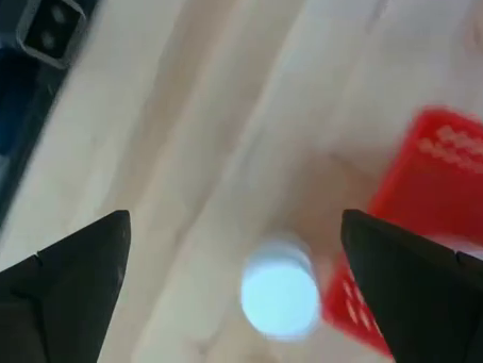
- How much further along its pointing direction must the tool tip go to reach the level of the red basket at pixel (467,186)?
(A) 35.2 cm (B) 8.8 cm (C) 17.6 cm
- B
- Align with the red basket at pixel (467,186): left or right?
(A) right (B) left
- A
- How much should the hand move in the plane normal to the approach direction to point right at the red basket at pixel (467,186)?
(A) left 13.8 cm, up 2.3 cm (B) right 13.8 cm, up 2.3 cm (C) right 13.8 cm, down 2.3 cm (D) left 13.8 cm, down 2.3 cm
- C
